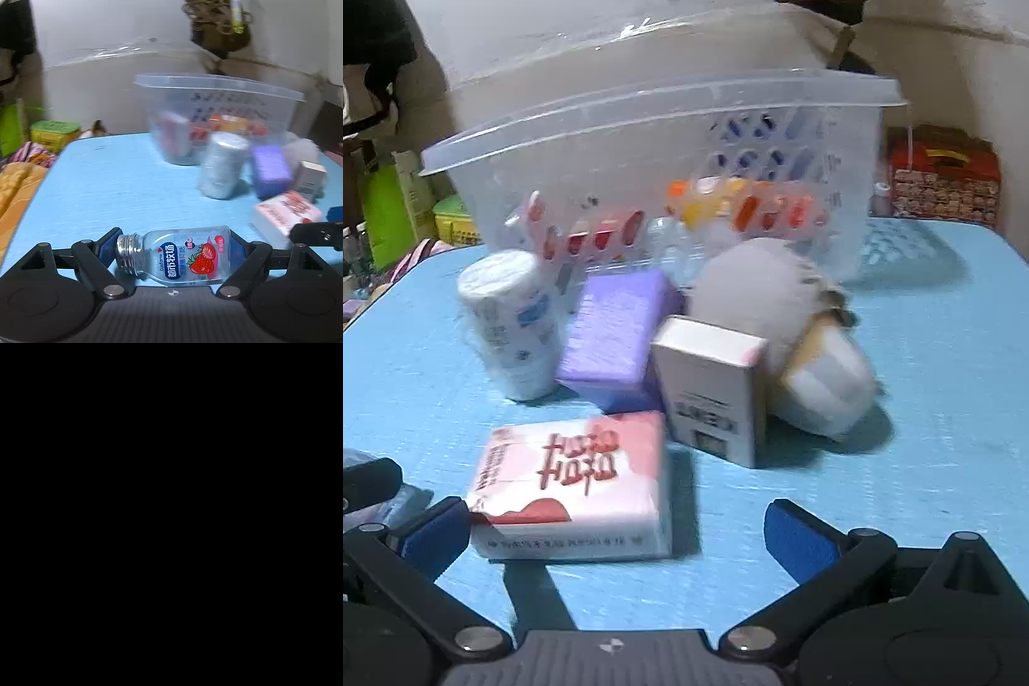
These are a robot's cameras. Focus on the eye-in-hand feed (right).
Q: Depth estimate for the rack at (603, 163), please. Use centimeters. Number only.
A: 21.8
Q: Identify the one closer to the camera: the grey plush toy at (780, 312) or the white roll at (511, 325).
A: grey plush toy
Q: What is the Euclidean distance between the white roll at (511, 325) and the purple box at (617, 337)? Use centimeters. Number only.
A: 5.0
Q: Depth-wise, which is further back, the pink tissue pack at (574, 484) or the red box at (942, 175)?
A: red box
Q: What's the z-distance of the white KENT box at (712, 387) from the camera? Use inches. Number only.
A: 5.8
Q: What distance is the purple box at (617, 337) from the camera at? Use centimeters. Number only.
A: 17.6
